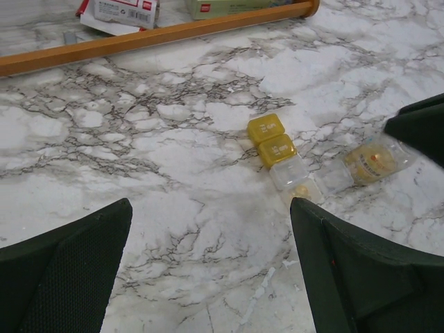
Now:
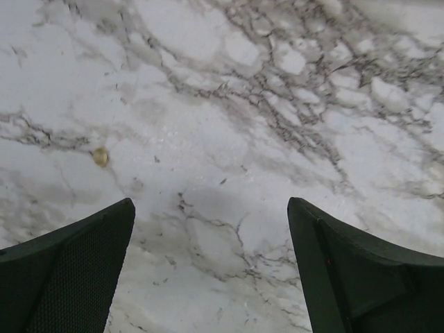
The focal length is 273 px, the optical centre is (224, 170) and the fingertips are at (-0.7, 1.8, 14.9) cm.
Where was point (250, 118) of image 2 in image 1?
[75, 170]
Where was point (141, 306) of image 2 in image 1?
out of view
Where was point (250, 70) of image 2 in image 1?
[60, 137]
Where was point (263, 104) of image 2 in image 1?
[81, 156]
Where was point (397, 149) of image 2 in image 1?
[197, 142]
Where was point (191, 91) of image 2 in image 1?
[15, 172]
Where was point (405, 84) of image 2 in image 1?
[181, 100]
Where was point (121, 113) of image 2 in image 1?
out of view
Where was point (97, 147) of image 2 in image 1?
out of view
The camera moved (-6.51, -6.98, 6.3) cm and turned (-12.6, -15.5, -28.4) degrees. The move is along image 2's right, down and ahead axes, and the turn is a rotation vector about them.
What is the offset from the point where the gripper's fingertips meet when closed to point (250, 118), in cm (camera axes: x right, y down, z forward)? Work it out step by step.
In image 1: (75, 170)
Lens distortion: small
With the camera's turn undone = (75, 170) rotated by (12.6, 15.5, 28.4) degrees = (184, 63)
Disparity in x = 184 − 250 = -66 px
Pixels from centre = 184 − 224 = -40 px
Depth = (focal length × move right − pixels from centre × move ahead) / disparity = (273 × (-6.51) − (-40) × 6.3) / (-66) = (-1777.23 − (-252)) / (-66) = -1525.23 / (-66) = 23.1 cm
Right of the camera = (x − centre x) × depth / focal length = (250 − 224) × 23.1 / 273 = 2.2 cm
Down from the camera = (y − centre y) × depth / focal length = (118 − 170) × 23.1 / 273 = -4.4 cm
From the fingertips = (right, down, depth) − fingertips = (2.2, -4.4, 23.1) − (-0.7, 1.8, 14.9) = (2.9, -6.2, 8.2) cm
Is that point where the fingertips would close? no
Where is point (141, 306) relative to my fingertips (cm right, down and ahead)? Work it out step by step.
In image 1: out of view, so can't triangulate
Depth ≈ 20.7 cm
Right of the camera ≈ -6.4 cm
Down from the camera ≈ 10.5 cm
From the fingertips = (right, down, depth) − fingertips = (-6.4, 10.5, 20.7) − (-0.7, 1.8, 14.9) = (-5.7, 8.7, 5.8) cm
Is that point where the fingertips would close? no
